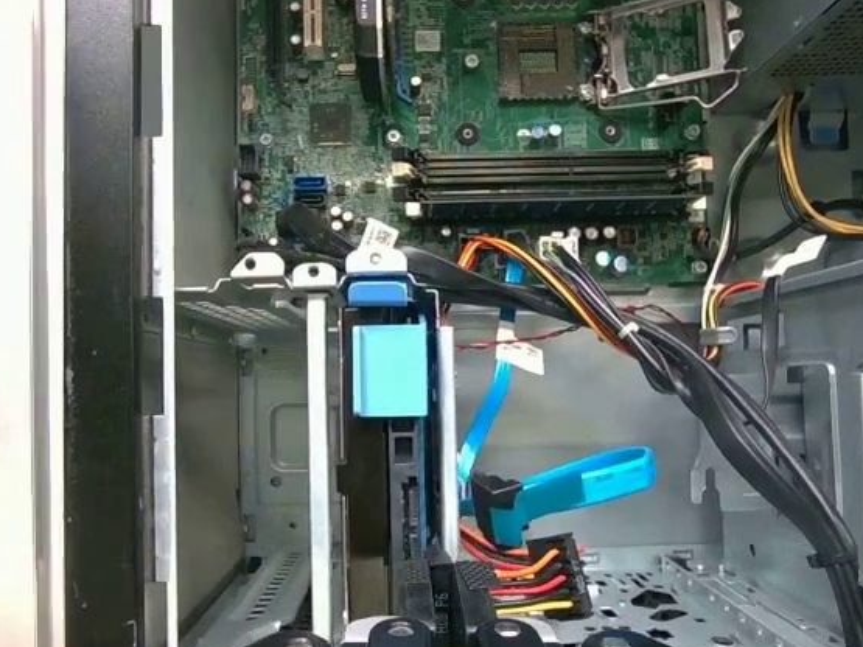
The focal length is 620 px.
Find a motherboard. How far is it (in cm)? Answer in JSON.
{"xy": [423, 103], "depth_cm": 32.2}
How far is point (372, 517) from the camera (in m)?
0.180
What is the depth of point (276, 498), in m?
0.327
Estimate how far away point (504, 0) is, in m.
0.325
